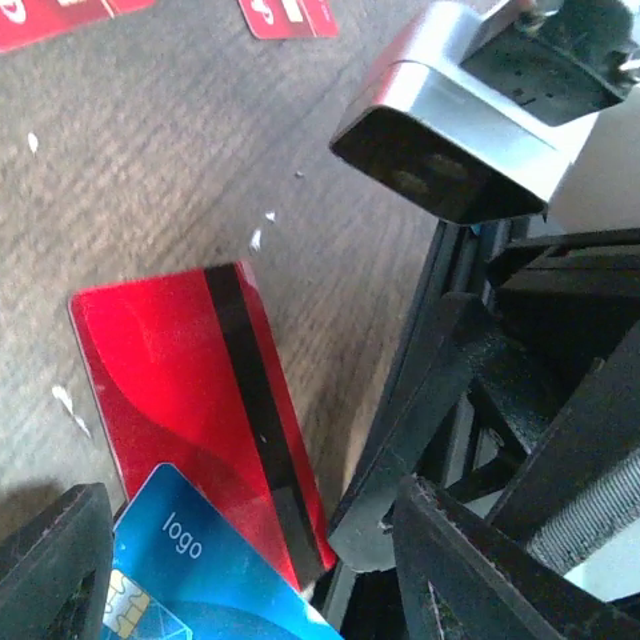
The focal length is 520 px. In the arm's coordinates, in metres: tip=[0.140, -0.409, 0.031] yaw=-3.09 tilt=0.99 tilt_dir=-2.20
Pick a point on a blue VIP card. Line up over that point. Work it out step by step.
Blue VIP card: at (188, 580)
Going straight down, the gripper lands at: (175, 508)
Error right in the picture ≈ 0.004 m
Error up in the picture ≈ -0.014 m
Picture right, in the arm's axes = (cos(yaw), sin(yaw)) = (cos(-3.09), sin(-3.09)) = (-0.999, -0.052)
Picture up, in the arm's axes = (-sin(yaw), cos(yaw)) = (0.052, -0.999)
Move = error right · picture right + error up · picture up = 0.004 · (-0.999, -0.052) + (-0.014) · (0.052, -0.999) = (-0.005, 0.014) m
Goal = tip + move = (0.140, -0.409) + (-0.005, 0.014) = (0.135, -0.395) m
Distance to move = √((-0.005)² + 0.014²) = 0.015 m
Lined up to begin with (within 0.02 m)? 0.015 < 0.02, so yes
